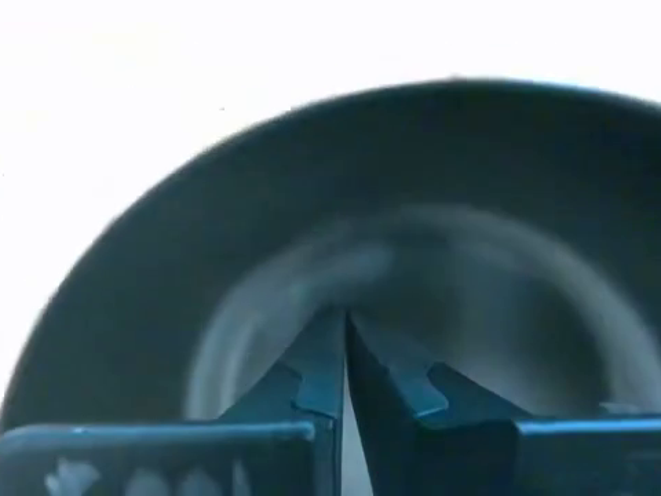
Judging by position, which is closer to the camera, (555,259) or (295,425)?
(295,425)

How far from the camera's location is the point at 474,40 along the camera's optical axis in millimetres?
205

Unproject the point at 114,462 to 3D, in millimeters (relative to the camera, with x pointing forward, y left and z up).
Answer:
(34, 17, -17)

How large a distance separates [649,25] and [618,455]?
0.748 ft

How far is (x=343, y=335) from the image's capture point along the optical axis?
0.089 m

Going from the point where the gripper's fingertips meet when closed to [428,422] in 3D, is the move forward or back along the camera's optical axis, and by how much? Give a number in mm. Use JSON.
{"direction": "back", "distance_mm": 50}

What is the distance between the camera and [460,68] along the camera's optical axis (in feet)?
0.677

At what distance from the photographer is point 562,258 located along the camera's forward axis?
159 millimetres

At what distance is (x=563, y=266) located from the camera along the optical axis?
159mm

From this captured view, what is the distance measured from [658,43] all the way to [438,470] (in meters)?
0.224

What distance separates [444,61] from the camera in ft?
0.679

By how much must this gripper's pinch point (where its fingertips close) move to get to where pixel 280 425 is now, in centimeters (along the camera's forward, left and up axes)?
(-7.4, 1.0, 0.4)

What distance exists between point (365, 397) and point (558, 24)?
0.641ft

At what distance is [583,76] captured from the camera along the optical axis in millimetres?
201

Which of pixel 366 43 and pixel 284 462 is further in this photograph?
pixel 366 43

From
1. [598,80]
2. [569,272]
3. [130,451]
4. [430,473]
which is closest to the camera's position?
[130,451]

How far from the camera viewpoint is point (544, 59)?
20.2cm

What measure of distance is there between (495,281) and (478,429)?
12.2cm

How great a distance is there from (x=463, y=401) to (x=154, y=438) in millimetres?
45

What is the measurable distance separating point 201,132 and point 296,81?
53 millimetres

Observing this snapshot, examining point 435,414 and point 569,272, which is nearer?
point 435,414

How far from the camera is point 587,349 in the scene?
0.522 feet

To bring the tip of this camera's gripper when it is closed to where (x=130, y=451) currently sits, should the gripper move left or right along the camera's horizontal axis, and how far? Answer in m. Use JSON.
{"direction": "left", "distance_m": 0.021}

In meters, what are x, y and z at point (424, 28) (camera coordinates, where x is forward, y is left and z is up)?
(0.207, -0.043, 0.101)

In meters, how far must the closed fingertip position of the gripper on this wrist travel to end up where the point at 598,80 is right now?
0.171

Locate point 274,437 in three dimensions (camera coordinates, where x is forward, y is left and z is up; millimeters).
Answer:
(34, 4, -15)

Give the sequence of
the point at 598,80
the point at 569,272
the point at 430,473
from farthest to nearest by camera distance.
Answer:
the point at 598,80 > the point at 569,272 > the point at 430,473
